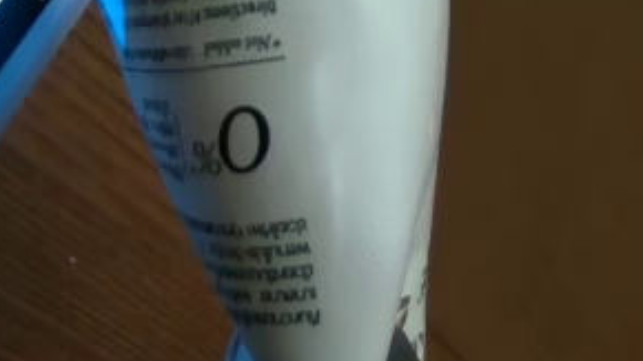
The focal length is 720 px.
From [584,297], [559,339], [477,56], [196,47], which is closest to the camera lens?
[196,47]

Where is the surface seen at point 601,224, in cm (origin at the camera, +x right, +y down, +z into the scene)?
(12.7, 2.0, 32.7)

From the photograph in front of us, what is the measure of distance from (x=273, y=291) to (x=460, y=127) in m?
0.240

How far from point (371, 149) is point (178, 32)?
0.068 feet

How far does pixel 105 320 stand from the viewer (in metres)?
0.214

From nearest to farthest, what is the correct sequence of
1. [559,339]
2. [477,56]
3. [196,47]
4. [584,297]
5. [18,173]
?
[196,47] < [18,173] < [477,56] < [584,297] < [559,339]

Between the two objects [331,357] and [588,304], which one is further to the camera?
[588,304]

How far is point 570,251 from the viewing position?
34.4cm

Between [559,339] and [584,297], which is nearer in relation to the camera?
[584,297]

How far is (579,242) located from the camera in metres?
0.338

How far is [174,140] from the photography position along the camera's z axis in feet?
0.225

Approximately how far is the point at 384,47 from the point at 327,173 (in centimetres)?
1.3

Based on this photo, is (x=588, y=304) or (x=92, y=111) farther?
(x=588, y=304)

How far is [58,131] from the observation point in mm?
213

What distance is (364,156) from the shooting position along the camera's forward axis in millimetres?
67

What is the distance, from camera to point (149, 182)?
0.240 meters

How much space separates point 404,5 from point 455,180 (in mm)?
264

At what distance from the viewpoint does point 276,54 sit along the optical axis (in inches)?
2.49

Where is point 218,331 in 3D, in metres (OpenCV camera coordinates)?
(-0.035, 0.050, 0.252)

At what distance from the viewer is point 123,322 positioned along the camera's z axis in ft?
0.719

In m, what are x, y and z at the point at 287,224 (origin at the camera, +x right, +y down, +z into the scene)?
(-0.003, 0.004, 0.068)
